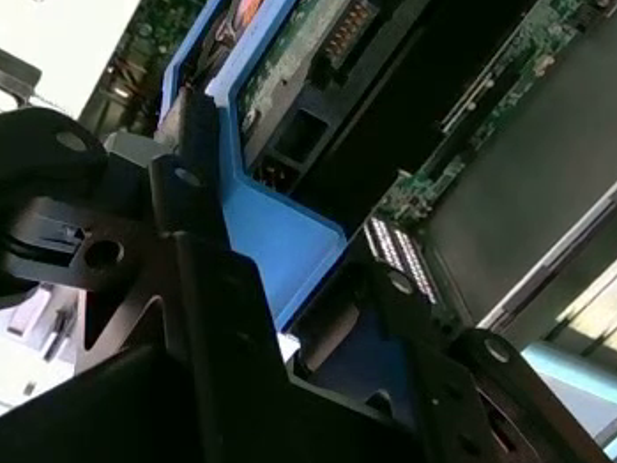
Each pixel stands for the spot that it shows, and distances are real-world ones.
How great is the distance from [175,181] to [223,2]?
13.4 centimetres

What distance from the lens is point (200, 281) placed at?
0.087 m

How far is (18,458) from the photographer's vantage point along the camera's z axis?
0.201ft

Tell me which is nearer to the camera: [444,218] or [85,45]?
[85,45]

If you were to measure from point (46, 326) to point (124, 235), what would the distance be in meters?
0.485

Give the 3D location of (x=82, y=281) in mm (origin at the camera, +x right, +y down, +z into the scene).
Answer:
(-34, 8, 103)

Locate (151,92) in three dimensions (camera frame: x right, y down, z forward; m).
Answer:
(-0.093, -0.082, 0.403)

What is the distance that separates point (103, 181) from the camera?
106 millimetres

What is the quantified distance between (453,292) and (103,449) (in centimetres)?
37.9

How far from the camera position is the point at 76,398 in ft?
0.232

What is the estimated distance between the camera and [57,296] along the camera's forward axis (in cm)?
53.4

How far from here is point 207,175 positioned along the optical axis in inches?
4.72

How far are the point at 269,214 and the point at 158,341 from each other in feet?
0.149

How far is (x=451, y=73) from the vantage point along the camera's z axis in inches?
5.12

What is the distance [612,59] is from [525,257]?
132 millimetres

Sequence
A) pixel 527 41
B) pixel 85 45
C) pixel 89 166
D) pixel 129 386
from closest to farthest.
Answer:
1. pixel 129 386
2. pixel 89 166
3. pixel 85 45
4. pixel 527 41

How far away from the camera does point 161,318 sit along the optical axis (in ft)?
0.287

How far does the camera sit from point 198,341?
0.256 ft

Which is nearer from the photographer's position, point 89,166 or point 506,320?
point 89,166

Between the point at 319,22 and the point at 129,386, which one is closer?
the point at 129,386

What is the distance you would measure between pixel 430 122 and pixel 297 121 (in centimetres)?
2.4

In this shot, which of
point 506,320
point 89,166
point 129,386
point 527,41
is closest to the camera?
point 129,386

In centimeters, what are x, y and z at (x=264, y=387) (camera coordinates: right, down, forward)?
(-0.5, 1.7, 7.8)
